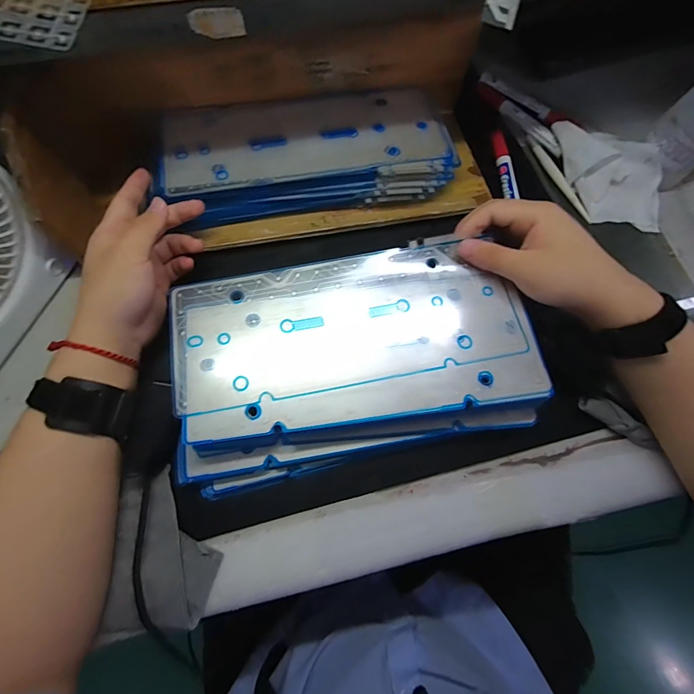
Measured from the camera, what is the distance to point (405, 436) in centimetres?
30.8

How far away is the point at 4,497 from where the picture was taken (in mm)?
227

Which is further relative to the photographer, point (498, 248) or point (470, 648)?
point (470, 648)

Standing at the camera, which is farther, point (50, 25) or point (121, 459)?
point (121, 459)

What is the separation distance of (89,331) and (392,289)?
242 millimetres

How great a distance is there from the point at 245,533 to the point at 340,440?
107mm

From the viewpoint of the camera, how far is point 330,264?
0.31 metres

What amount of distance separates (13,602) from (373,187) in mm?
417

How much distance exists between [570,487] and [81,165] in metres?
0.56

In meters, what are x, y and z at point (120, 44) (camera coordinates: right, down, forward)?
(-0.150, -0.200, 0.222)

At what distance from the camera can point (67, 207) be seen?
0.31 m

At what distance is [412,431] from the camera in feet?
1.02

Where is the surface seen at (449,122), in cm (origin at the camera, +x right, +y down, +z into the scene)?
(12.5, -27.8, 43.5)

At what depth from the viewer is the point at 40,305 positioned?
1.121 feet

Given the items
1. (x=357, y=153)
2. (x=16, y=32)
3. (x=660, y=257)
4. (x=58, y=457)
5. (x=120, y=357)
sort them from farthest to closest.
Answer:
(x=660, y=257)
(x=357, y=153)
(x=120, y=357)
(x=58, y=457)
(x=16, y=32)

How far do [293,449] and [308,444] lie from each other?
13 mm

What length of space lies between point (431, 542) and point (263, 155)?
38.1 centimetres

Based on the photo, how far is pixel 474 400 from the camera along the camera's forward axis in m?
0.28

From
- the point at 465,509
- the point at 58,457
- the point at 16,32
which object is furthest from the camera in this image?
the point at 465,509

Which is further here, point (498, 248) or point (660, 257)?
point (660, 257)

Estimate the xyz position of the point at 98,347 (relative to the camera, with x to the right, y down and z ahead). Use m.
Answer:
(-0.190, 0.000, 0.269)

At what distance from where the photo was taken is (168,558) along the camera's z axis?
283mm

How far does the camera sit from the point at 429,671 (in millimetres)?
353
